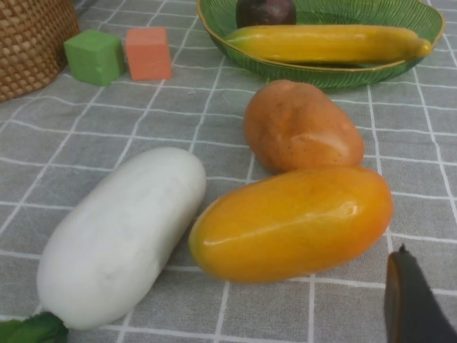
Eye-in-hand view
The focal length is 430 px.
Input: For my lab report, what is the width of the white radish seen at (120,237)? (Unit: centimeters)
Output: about 5.5 cm
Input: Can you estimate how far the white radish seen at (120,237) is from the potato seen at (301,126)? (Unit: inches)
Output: about 5.0 in
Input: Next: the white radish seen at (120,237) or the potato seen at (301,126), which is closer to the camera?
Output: the white radish
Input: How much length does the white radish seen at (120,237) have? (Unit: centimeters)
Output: about 11.4 cm
